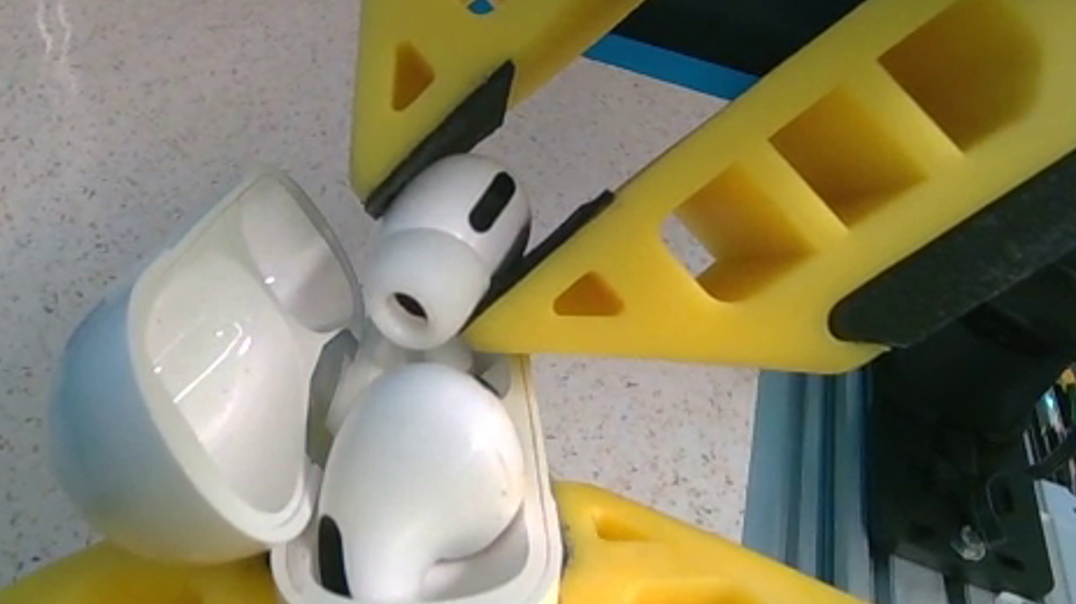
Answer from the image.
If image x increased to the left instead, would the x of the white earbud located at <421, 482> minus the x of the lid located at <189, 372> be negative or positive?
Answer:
Negative.
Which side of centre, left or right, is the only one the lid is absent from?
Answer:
Right.
